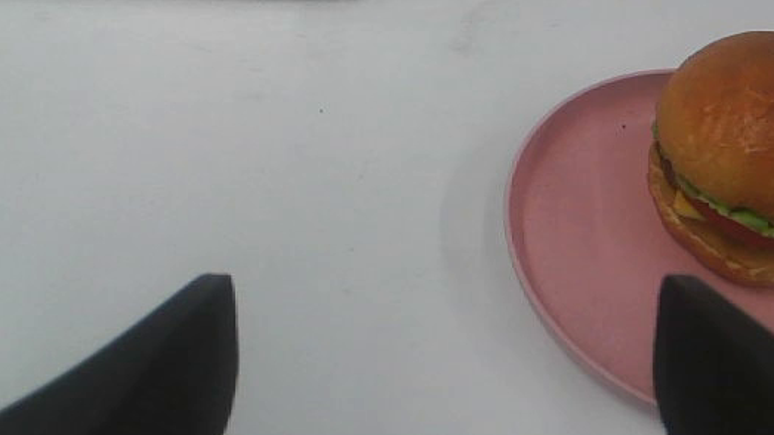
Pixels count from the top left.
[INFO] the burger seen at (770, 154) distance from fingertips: 245 mm
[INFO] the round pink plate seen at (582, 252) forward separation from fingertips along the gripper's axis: 240 mm
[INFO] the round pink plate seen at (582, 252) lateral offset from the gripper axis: Right by 76 mm
